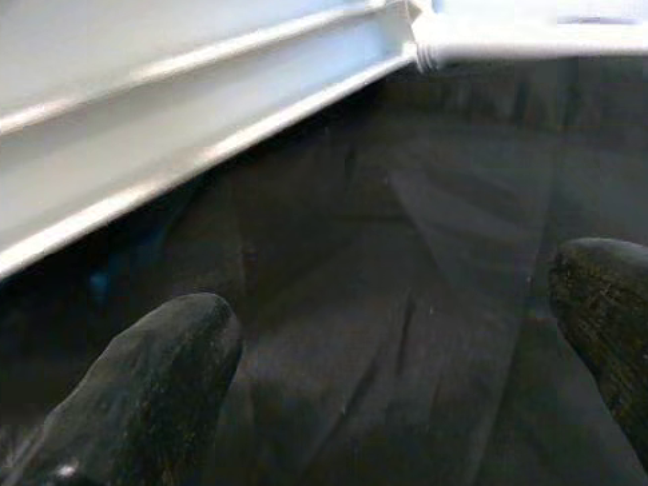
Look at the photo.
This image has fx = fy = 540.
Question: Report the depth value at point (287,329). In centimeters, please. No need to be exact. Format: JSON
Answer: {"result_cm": 25}

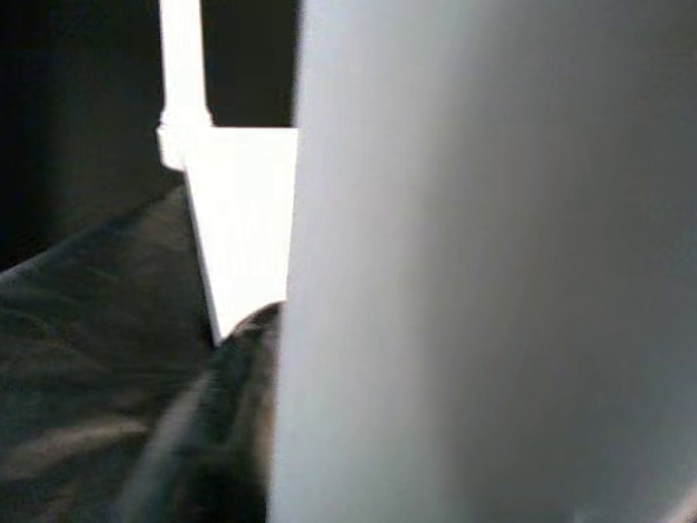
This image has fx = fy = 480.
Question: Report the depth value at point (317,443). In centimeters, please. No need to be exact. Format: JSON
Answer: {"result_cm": 6}

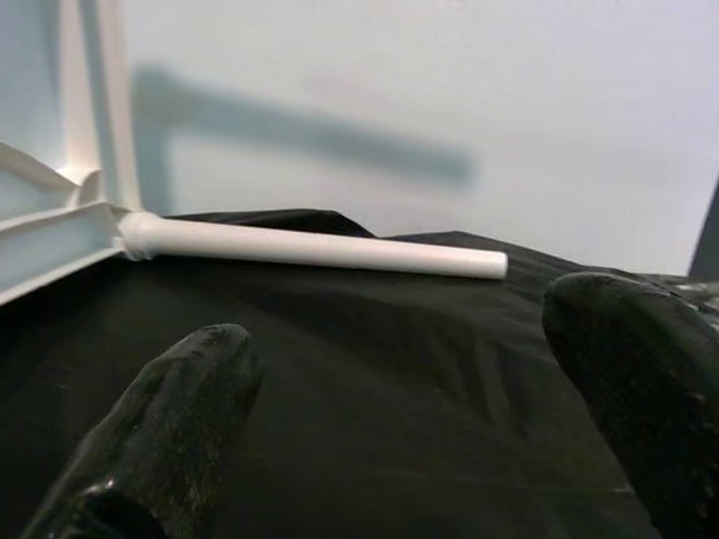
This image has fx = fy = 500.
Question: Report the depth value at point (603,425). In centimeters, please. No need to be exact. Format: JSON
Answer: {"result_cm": 8}

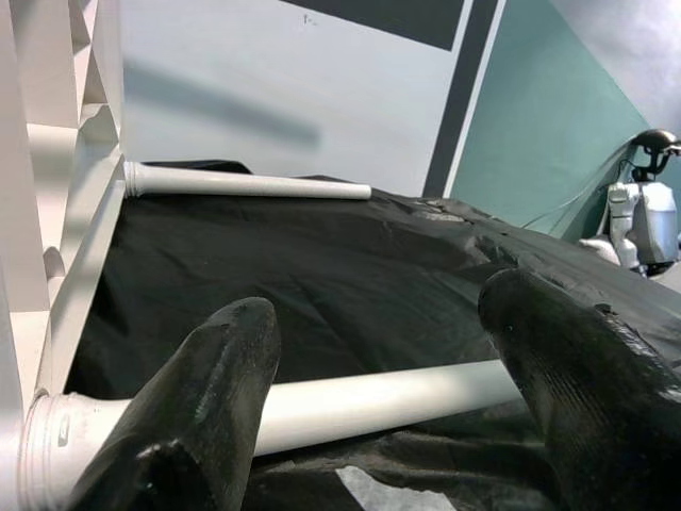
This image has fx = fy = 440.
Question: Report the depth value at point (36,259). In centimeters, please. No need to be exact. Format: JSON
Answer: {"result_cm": 14}

